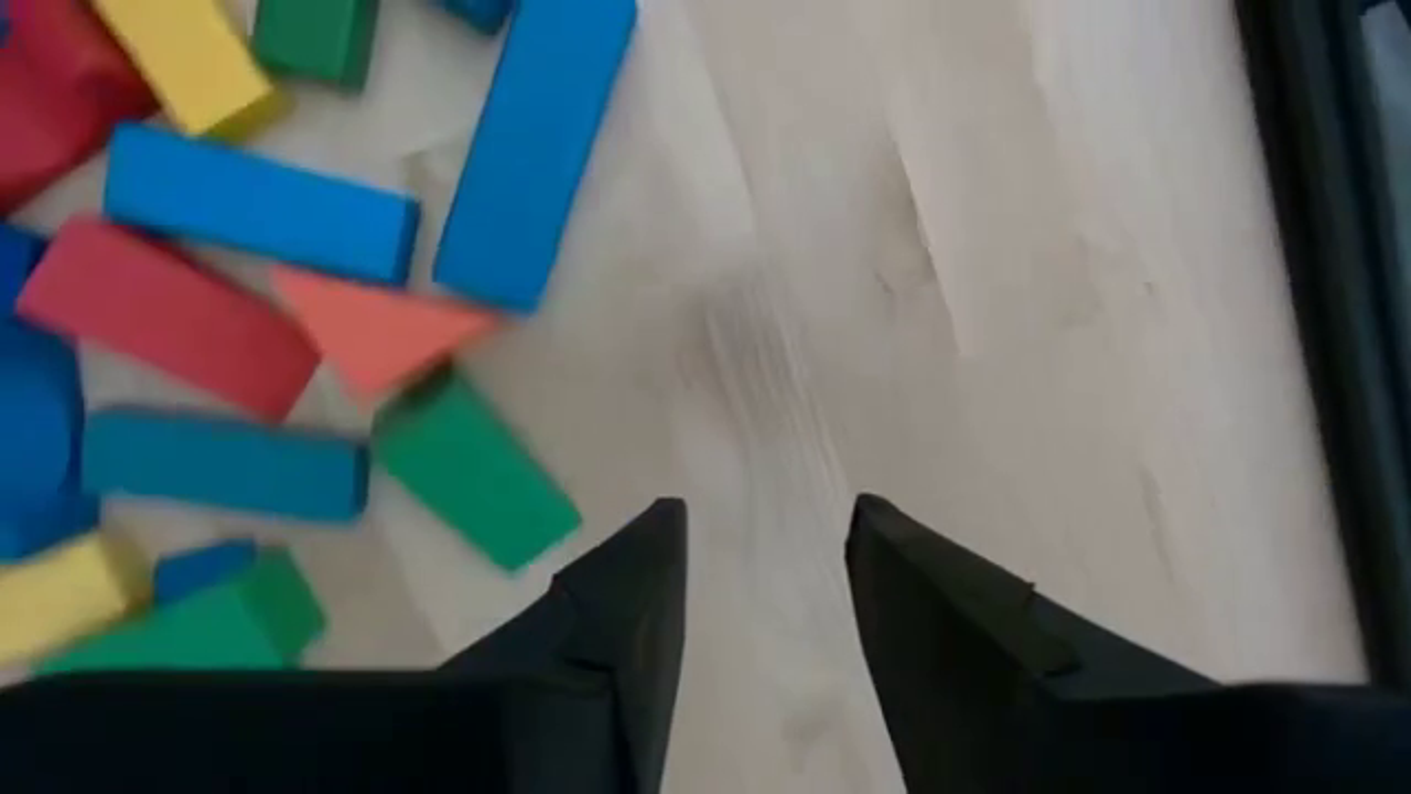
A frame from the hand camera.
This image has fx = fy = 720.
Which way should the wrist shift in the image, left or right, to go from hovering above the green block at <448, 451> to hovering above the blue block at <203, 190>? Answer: left
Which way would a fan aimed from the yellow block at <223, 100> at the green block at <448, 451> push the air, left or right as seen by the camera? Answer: right
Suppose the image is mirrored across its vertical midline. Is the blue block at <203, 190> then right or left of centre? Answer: right
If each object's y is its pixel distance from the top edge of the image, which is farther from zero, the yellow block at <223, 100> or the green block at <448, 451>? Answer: the green block
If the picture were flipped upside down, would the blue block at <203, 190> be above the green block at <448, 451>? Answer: no
